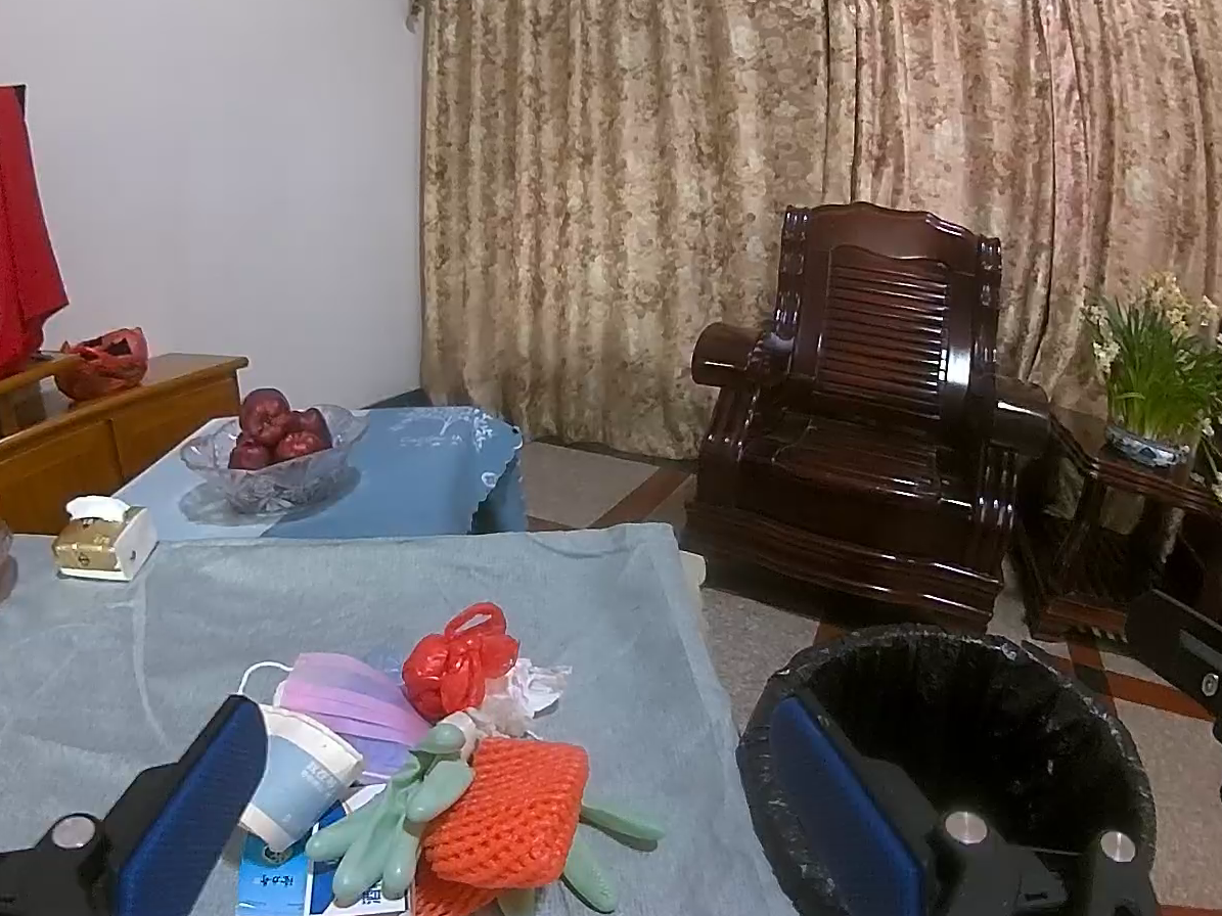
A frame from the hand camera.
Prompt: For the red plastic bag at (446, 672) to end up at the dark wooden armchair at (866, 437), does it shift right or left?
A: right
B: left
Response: A: right

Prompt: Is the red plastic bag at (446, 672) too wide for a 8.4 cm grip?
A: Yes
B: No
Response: B: No

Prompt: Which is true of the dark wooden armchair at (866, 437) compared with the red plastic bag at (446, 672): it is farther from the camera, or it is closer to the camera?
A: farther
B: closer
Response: A: farther

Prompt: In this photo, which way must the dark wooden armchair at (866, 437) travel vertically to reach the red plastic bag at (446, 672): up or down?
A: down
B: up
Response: A: down

